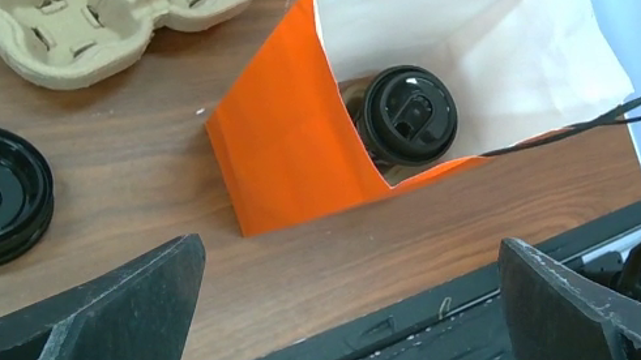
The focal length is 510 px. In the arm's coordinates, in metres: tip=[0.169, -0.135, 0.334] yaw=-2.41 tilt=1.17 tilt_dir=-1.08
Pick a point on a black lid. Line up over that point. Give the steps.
Black lid: pixel (0, 176)
Going straight down, the gripper lands at: (175, 284)
Error right in the image ≈ -0.128 m
Error up in the image ≈ 0.069 m
Image right, in the arm's axes = (cos(yaw), sin(yaw)) = (cos(-2.41), sin(-2.41)) = (-0.744, -0.668)
Image up, in the arm's axes = (-sin(yaw), cos(yaw)) = (0.668, -0.744)
Move = error right × image right + error up × image up = -0.128 × (-0.744, -0.668) + 0.069 × (0.668, -0.744) = (0.141, 0.034) m
New position = tip + move = (0.169, -0.135) + (0.141, 0.034) = (0.310, -0.101) m
Length of the move = √(0.141² + 0.034²) = 0.145 m
Lined up before the move (within 0.02 m)? 0.145 ≥ 0.02, so no
